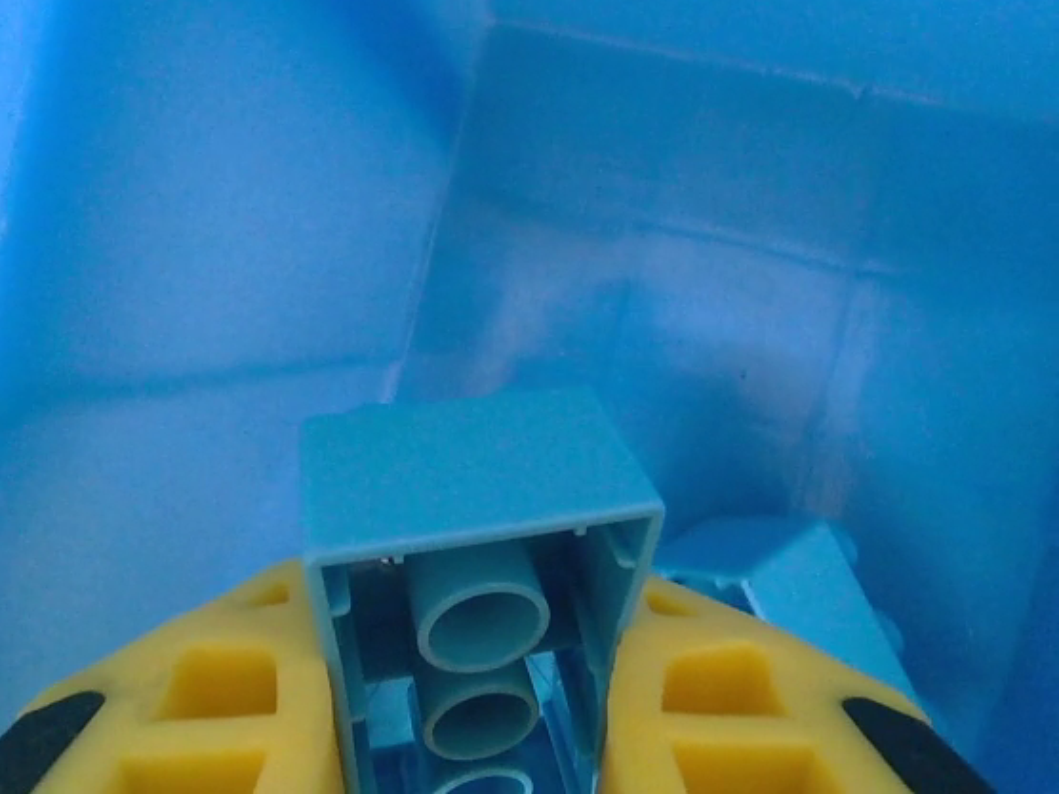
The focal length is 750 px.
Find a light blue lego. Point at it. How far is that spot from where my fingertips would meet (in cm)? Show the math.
Where the fingertips would meet: at (469, 619), depth ≈ 9.3 cm
Light blue lego: at (480, 532), depth ≈ 5.9 cm
Forward = object depth - fingertip depth = 5.9 - 9.3 = -3.4 cm
Right of the fingertips ≈ 0.0 cm
Down from the fingertips ≈ -2.0 cm
Total distance = √(forward² + right² + down²) = √((-3.4)² + 0.0² + (-2.0)²) = 3.9 cm
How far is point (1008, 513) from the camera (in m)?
0.135
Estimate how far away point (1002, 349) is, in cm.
13.5
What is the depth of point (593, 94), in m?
0.149
